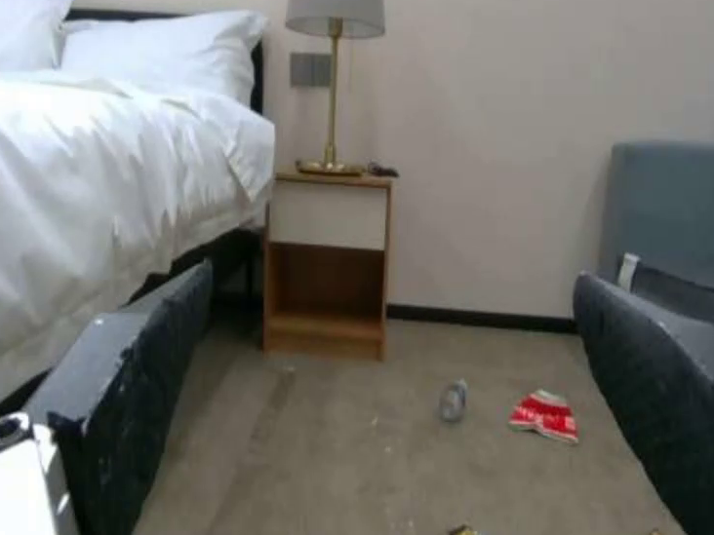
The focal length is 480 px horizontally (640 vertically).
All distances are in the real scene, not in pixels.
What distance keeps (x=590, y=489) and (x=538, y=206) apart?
100.5cm

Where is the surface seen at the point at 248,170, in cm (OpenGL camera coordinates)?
(-28.6, 19.2, -126.4)

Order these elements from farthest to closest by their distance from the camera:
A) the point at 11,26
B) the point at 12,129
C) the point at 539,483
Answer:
the point at 11,26 > the point at 539,483 > the point at 12,129

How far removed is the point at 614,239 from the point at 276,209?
1.212 metres

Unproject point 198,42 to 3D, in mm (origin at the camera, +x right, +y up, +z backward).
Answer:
(-527, 562, -1598)

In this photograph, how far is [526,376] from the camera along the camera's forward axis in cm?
152.3

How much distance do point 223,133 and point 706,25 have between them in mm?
1726

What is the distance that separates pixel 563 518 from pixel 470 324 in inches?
39.73

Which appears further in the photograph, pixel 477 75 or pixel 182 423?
pixel 477 75

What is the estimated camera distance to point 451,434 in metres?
1.190

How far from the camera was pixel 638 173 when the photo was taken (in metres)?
1.665

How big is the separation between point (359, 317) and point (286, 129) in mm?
637

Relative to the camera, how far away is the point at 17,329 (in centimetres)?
49.2

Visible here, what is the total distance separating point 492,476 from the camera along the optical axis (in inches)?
41.09

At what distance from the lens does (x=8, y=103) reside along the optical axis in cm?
52.7

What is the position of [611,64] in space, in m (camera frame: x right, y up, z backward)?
(0.938, 0.560, -1.767)

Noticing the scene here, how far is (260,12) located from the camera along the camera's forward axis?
1.810m

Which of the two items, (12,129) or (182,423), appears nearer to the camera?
(12,129)

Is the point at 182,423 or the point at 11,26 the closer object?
the point at 182,423

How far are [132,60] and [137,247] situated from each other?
105.2 cm

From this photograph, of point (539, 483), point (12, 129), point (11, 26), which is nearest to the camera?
point (12, 129)

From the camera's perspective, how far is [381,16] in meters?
1.517

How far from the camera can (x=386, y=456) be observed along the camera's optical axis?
1.088m
